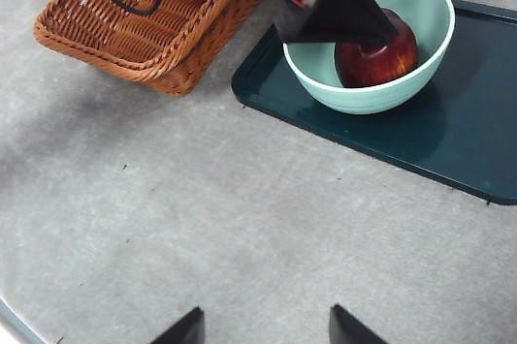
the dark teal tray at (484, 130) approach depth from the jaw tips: 21.3 cm
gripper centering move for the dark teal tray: 15.7 cm to the right, then 1.5 cm up
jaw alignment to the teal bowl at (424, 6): 11.8 cm to the right, then 9.9 cm up
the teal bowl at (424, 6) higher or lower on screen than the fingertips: higher
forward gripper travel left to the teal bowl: 25.6 cm
